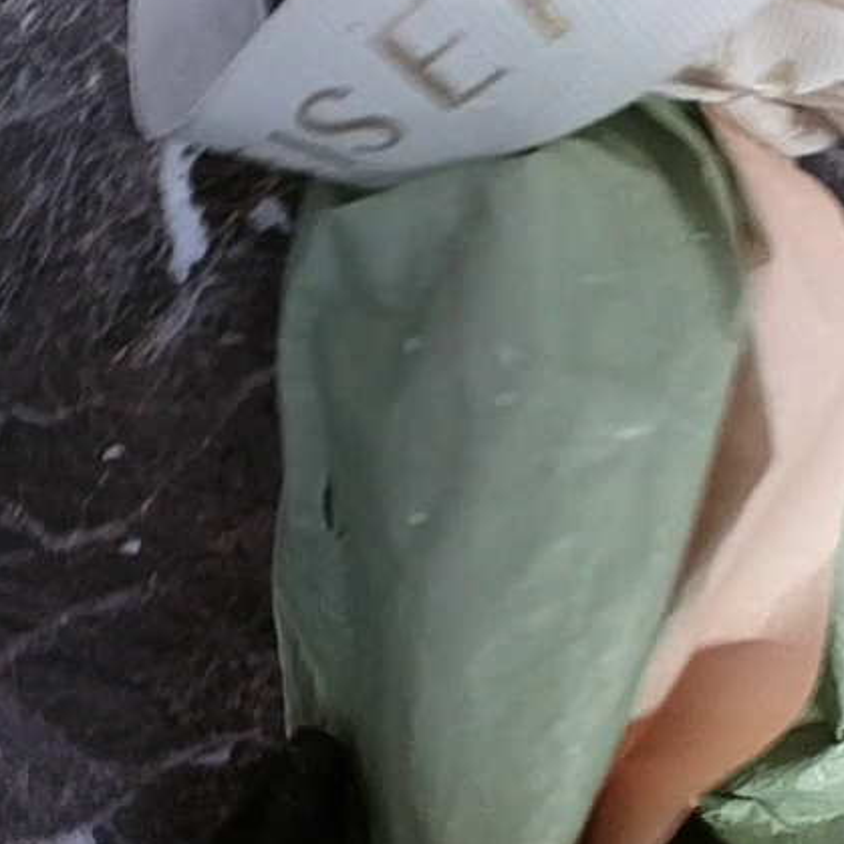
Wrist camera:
[request] Is the cream ribbon at pixel column 792, row 15 right of the gripper or left of it?
[reply] right
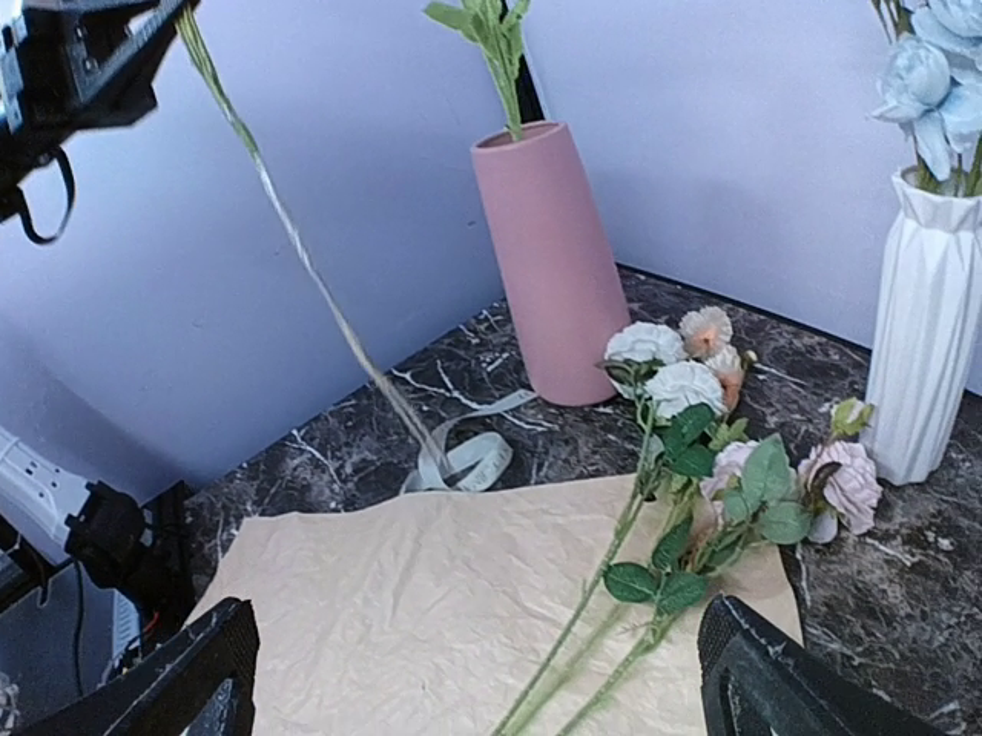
[request] Is the paper wrap at pixel column 410, row 612 right of the gripper or left of it?
[reply] left
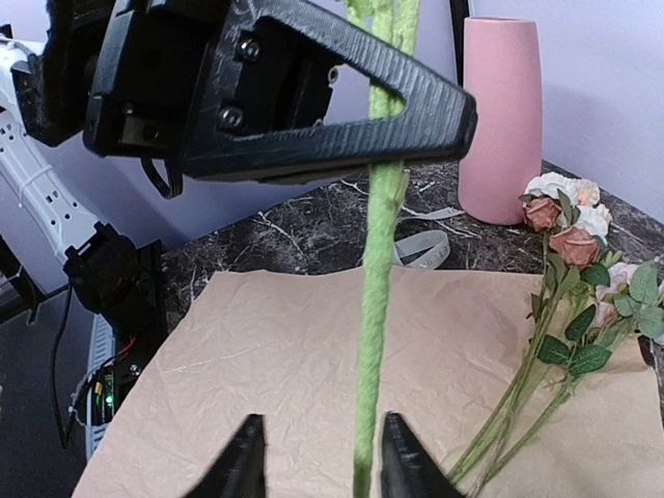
[request] Is the paper wrap at pixel column 264, row 344 right of the gripper or left of it?
[reply] left
